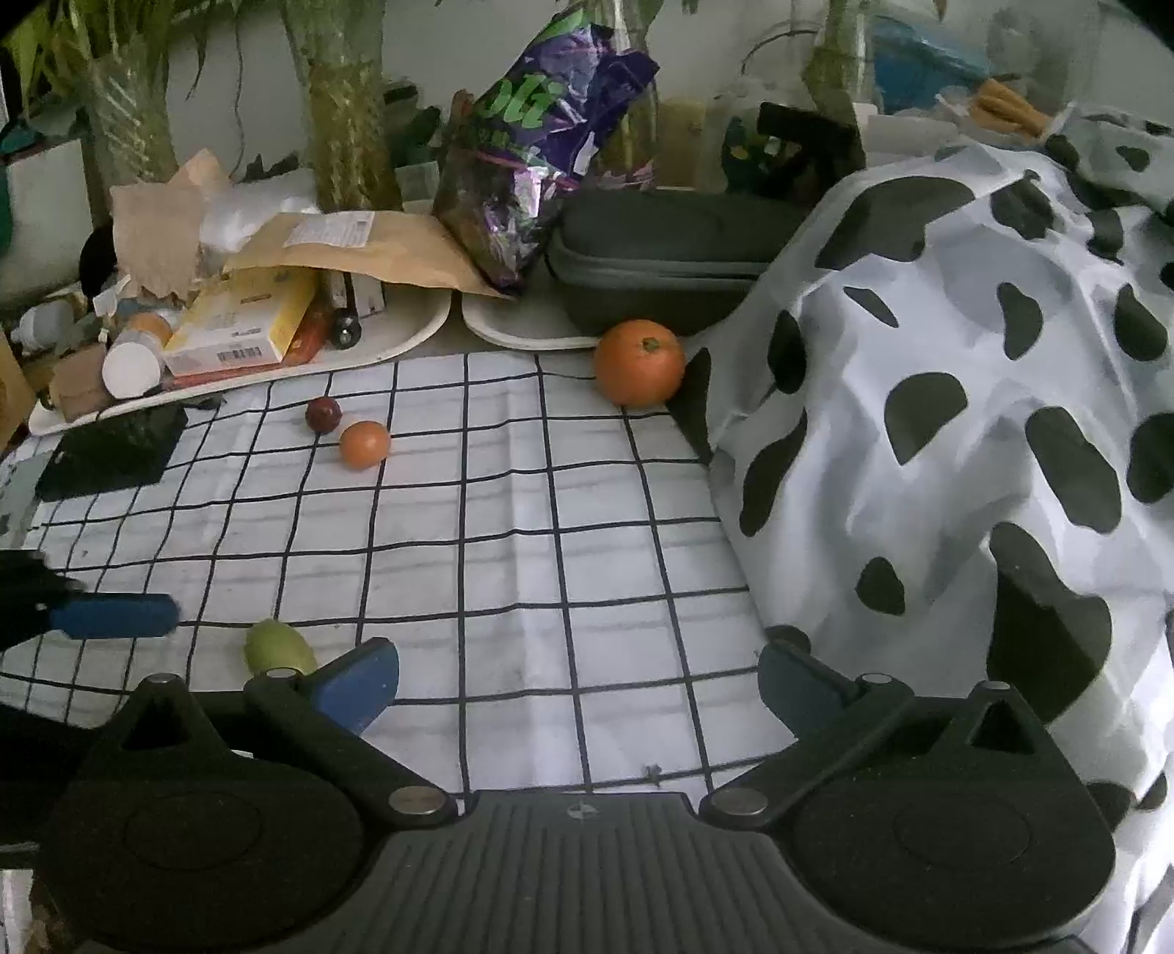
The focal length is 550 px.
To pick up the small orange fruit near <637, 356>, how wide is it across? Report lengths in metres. Roughly 0.050 m.
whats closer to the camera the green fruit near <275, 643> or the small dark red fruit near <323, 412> The green fruit.
